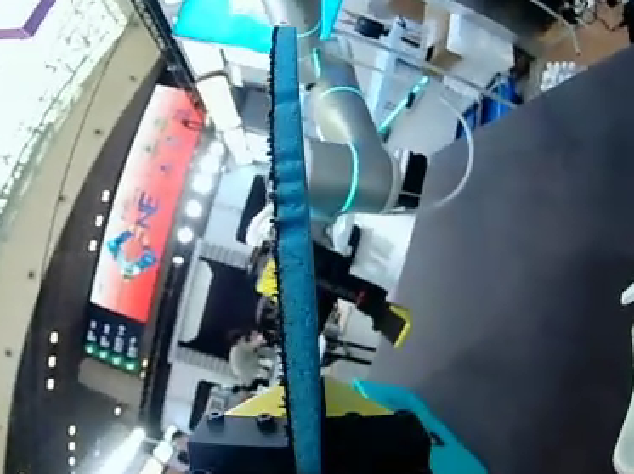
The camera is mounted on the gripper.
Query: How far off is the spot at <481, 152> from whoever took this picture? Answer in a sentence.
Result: It's 0.75 m away.
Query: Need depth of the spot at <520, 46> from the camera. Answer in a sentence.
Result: The spot at <520, 46> sits about 1.67 m away.
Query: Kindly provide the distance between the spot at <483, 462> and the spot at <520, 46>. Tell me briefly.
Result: About 2.16 m apart.
